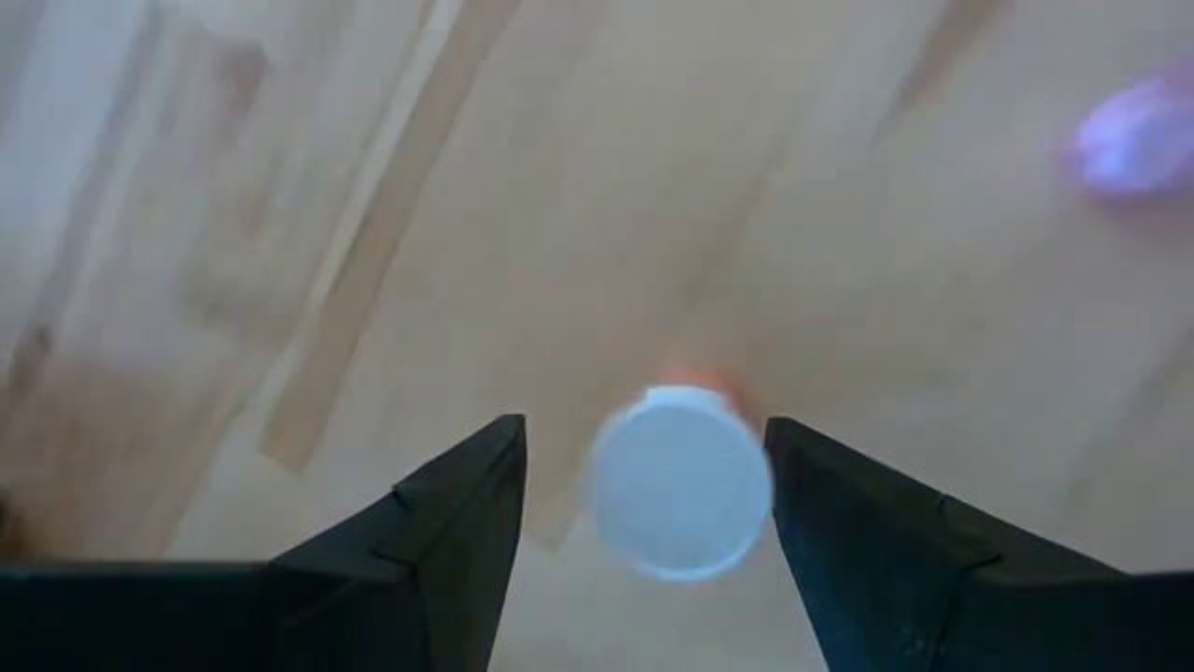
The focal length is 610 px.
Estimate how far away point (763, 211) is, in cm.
14.2
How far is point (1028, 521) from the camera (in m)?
0.137
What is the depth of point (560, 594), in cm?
15.9
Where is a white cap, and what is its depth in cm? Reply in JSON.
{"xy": [681, 486], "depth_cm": 8.9}
